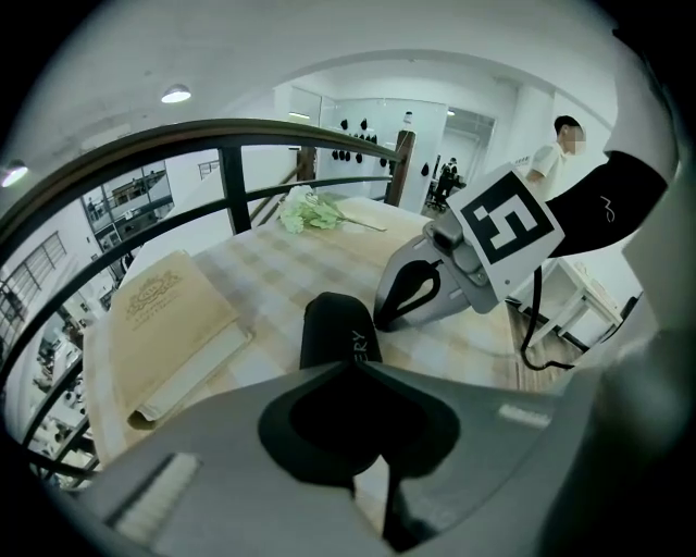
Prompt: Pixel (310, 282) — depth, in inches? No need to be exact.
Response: Approximately 10 inches

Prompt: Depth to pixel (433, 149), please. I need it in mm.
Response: Approximately 2422 millimetres

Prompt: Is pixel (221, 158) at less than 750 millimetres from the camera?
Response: Yes

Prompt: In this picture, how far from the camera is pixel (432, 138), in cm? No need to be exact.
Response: Approximately 231 centimetres

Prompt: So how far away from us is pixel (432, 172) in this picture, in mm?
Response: Approximately 2705 millimetres

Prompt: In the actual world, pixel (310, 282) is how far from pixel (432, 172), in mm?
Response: Approximately 3678 millimetres

